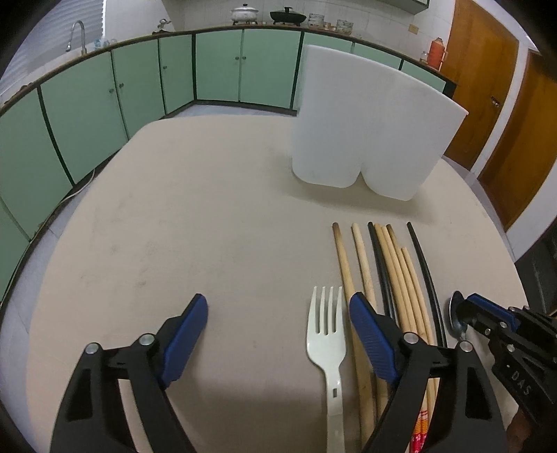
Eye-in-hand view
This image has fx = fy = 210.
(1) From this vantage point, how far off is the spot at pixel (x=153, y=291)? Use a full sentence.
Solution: The camera's distance to the spot at pixel (x=153, y=291) comes out to 115 millimeters.
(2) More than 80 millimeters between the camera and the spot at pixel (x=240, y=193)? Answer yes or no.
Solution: yes
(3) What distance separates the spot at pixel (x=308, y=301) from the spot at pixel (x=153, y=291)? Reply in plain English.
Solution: Straight-line distance, the spot at pixel (x=308, y=301) to the spot at pixel (x=153, y=291): 98 millimeters.
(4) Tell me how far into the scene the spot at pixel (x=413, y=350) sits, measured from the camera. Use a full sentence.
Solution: The image puts the spot at pixel (x=413, y=350) at a depth of 62 millimeters.
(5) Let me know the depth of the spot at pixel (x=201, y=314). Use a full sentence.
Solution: The spot at pixel (x=201, y=314) appears at a camera distance of 103 millimeters.
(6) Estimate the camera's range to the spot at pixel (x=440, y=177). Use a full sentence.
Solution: Along the camera's viewing axis, the spot at pixel (x=440, y=177) is 256 millimeters out.
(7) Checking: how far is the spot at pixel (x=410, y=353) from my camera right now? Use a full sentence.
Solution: The distance between the lens and the spot at pixel (x=410, y=353) is 61 millimeters.
